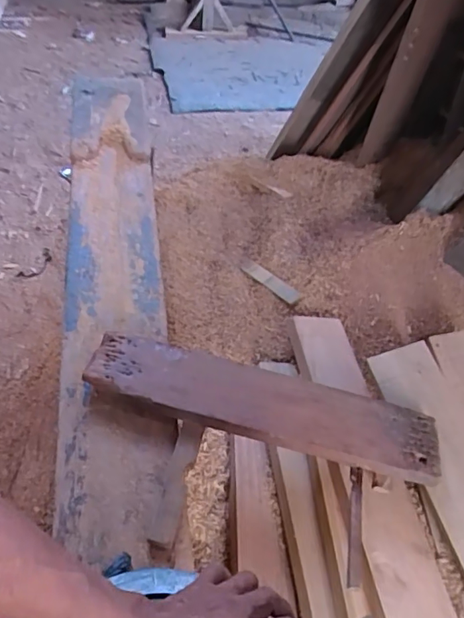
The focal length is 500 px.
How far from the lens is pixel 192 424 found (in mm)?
746

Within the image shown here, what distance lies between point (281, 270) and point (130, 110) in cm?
62.5

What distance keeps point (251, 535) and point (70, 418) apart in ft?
1.136

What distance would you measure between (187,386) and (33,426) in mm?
867

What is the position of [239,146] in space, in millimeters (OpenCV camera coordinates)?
(35, -766, 2346)

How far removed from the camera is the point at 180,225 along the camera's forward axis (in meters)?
1.321

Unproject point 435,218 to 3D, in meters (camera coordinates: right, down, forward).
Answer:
(0.453, -0.201, 1.109)

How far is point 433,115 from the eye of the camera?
4.130 feet

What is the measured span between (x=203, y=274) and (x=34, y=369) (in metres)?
0.721

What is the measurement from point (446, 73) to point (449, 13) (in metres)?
0.154

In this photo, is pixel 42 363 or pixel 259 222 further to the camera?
pixel 42 363

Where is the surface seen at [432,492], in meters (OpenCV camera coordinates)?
(0.295, 0.271, 0.736)

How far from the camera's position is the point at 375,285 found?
1.062m

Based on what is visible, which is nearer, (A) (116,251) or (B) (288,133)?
(A) (116,251)

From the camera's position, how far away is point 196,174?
1552mm

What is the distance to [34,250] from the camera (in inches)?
75.58

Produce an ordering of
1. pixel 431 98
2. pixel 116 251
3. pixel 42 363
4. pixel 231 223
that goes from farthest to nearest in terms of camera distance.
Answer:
pixel 42 363
pixel 231 223
pixel 431 98
pixel 116 251

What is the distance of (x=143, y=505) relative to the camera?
0.678m

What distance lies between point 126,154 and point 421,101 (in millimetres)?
731

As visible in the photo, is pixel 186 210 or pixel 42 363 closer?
pixel 186 210

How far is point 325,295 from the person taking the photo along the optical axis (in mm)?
1047

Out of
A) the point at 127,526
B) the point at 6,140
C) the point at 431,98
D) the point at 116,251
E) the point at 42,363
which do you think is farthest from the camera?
the point at 6,140

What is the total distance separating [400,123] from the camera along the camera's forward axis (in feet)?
4.250
